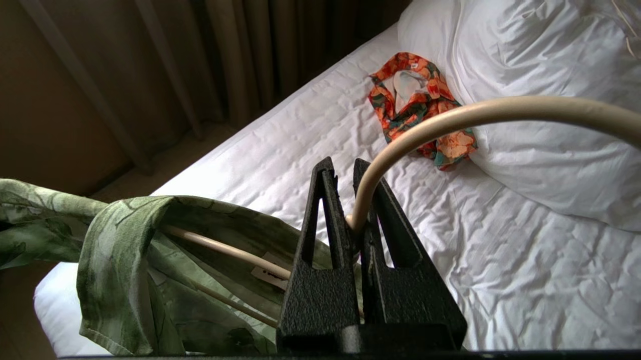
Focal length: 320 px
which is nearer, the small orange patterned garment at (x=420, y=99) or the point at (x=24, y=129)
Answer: small orange patterned garment at (x=420, y=99)
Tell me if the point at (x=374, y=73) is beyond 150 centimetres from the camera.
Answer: no
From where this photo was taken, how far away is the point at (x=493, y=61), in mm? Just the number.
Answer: 836
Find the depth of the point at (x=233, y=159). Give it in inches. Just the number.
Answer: 36.5
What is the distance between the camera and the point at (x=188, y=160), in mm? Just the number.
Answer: 1924
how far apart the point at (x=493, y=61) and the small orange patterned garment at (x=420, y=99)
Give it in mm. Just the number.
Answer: 202
